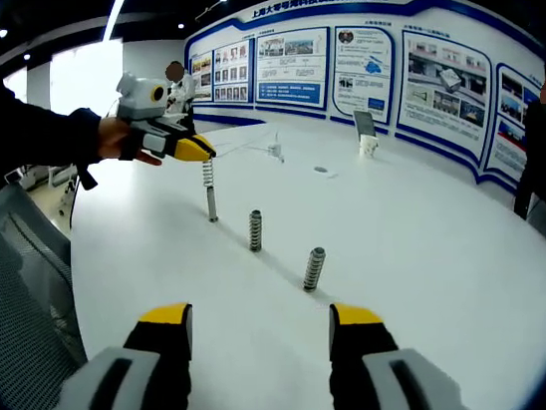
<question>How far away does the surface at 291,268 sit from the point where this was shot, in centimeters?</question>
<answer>The surface at 291,268 is at a depth of 25.0 cm.</answer>
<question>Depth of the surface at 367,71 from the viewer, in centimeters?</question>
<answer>The range from the camera to the surface at 367,71 is 165.1 cm.</answer>
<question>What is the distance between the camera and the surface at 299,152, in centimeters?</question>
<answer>In camera coordinates, the surface at 299,152 has a depth of 70.8 cm.</answer>
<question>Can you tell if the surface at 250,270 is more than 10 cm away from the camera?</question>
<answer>yes</answer>
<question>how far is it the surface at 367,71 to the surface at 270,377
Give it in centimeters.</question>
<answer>From the surface at 367,71 to the surface at 270,377 it is 233.7 cm.</answer>
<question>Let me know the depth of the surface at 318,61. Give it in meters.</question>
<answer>The surface at 318,61 appears at a camera distance of 1.944 m.</answer>
